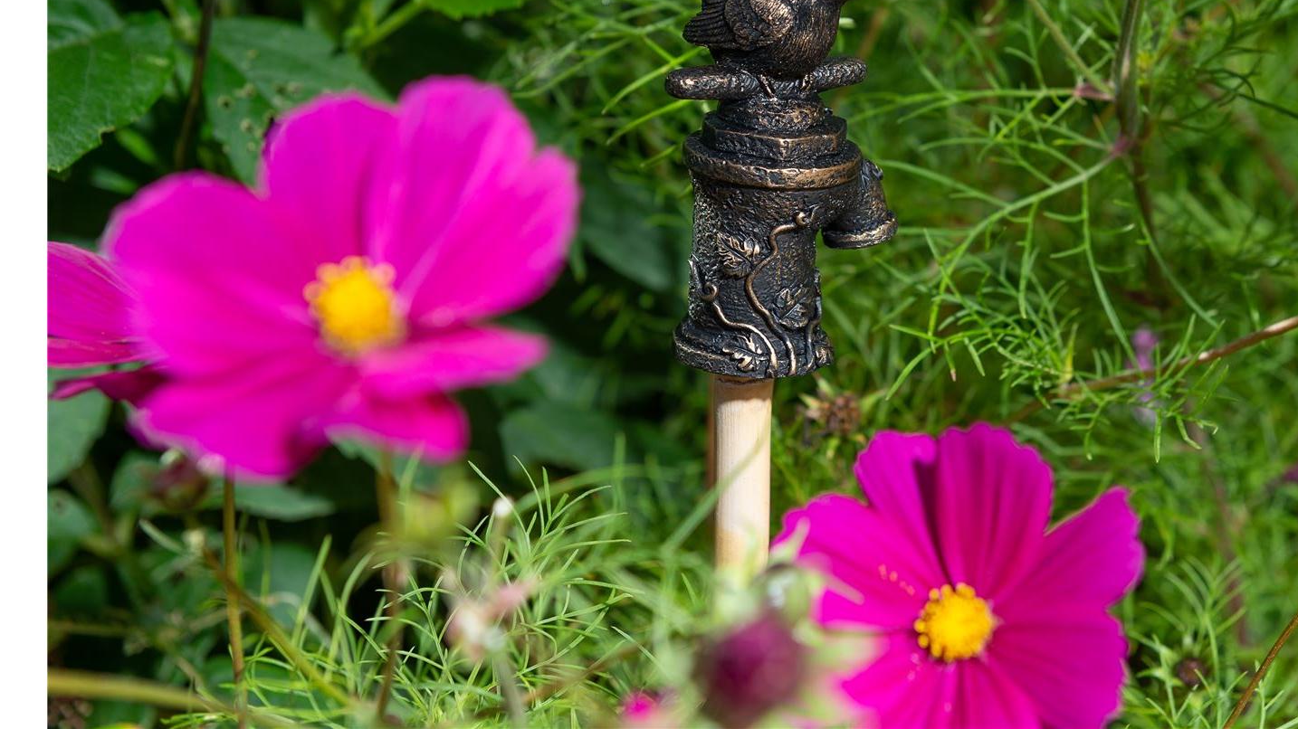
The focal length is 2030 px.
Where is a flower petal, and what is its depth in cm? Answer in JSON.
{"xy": [470, 205], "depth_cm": 32.1}
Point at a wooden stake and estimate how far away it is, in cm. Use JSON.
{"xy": [742, 472], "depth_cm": 41.1}
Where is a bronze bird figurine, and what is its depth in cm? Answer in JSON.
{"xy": [764, 11], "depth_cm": 39.0}
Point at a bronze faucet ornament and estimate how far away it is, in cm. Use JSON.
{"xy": [768, 165], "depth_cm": 39.6}
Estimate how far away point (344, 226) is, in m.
0.323
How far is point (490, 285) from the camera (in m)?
0.309
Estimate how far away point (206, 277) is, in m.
0.311
